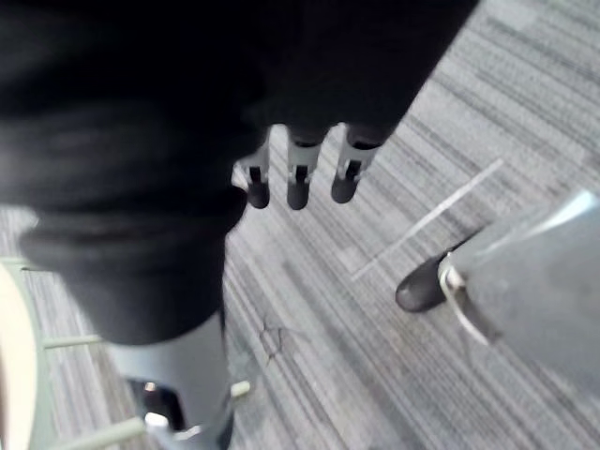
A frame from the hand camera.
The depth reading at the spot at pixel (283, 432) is 616 mm.
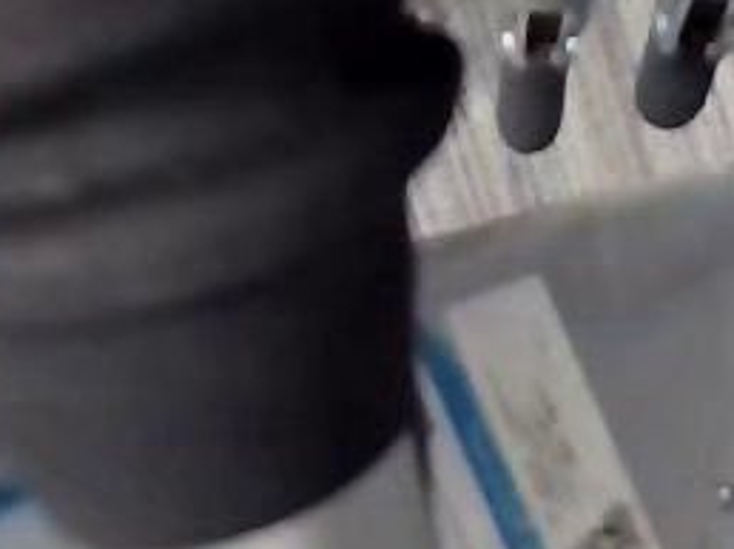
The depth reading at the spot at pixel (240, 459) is 72 mm.
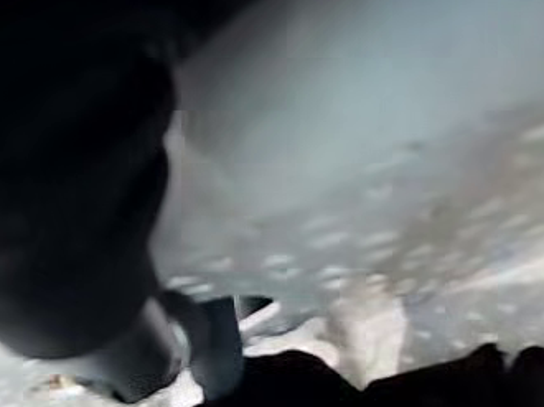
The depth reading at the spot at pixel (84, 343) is 78 mm.
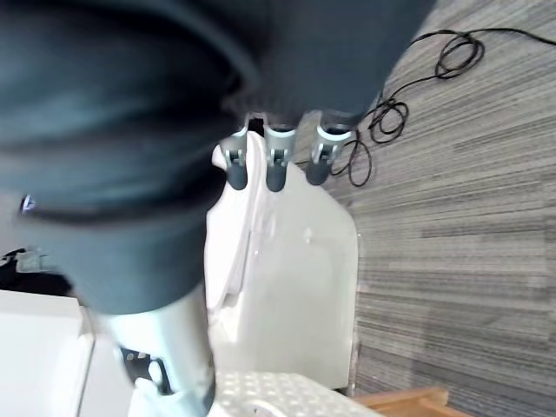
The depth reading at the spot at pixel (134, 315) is 73 mm.
